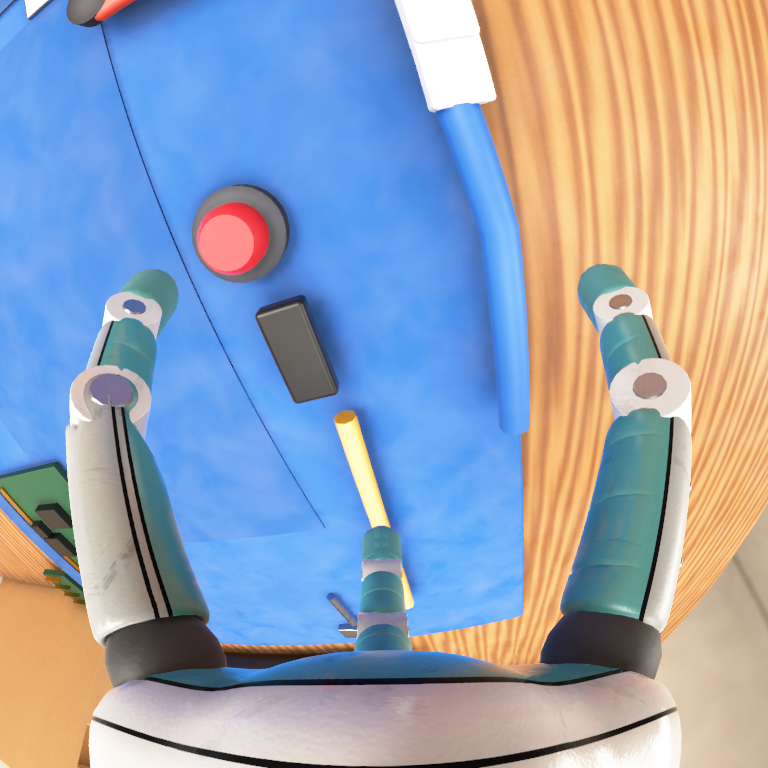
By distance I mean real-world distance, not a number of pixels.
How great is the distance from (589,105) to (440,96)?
0.330 ft

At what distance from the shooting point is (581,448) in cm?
29.5

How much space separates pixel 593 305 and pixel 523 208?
4.97 inches

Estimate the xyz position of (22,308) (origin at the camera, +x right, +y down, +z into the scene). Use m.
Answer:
(-0.262, -0.055, 0.201)

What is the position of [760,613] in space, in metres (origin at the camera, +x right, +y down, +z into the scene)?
(2.101, 1.281, 1.231)

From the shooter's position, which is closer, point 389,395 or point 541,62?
point 541,62

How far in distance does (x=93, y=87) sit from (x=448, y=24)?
0.187 m

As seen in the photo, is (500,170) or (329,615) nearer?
(500,170)

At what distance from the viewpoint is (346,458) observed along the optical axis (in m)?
0.279

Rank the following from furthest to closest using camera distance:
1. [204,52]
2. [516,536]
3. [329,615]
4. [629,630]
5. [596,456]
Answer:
1. [329,615]
2. [516,536]
3. [596,456]
4. [204,52]
5. [629,630]

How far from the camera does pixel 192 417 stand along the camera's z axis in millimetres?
255

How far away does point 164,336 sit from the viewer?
22.0 centimetres

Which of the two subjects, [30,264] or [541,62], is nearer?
[541,62]

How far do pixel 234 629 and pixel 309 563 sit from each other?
25.5 centimetres

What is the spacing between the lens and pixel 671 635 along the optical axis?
1.426 meters

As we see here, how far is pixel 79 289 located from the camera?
0.652 ft

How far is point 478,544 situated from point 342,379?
0.710 feet

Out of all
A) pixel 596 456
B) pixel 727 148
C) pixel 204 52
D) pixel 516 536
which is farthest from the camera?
pixel 516 536

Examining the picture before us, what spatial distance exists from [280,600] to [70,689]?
1.239 ft

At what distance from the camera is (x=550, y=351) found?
0.246 meters

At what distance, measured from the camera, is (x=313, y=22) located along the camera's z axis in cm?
13.2

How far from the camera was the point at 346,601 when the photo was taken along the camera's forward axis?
40.5 cm

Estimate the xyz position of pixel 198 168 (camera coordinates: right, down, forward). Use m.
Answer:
(-0.096, -0.112, 0.170)
